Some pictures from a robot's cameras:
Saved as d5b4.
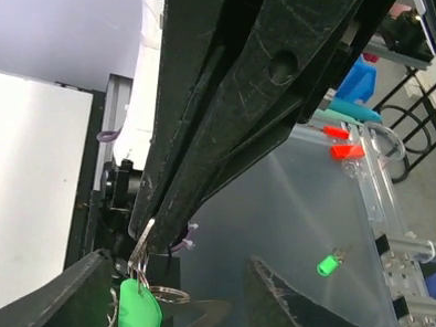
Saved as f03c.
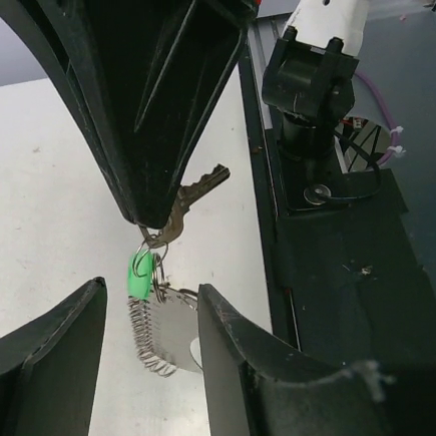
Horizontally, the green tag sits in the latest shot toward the left.
